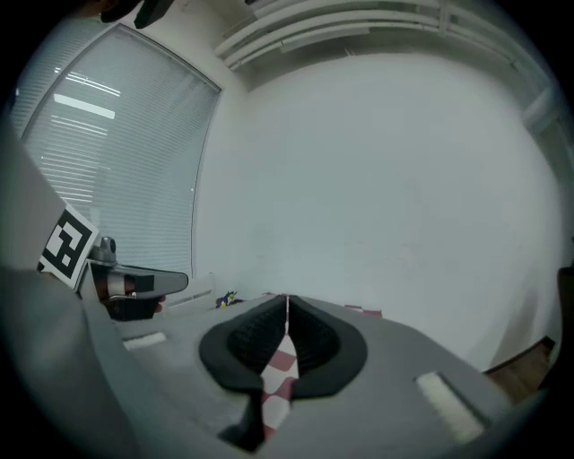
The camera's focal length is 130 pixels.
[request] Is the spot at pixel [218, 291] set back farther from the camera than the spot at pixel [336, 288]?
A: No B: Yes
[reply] B: Yes
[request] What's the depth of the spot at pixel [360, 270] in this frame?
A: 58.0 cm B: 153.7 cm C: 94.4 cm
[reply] A: 58.0 cm
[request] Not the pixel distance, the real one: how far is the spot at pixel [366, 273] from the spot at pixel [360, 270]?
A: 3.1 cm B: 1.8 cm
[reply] A: 3.1 cm
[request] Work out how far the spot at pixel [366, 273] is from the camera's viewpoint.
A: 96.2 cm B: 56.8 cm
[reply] B: 56.8 cm
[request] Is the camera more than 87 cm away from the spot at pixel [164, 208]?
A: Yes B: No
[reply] B: No
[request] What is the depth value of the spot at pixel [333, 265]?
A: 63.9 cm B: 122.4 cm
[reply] A: 63.9 cm
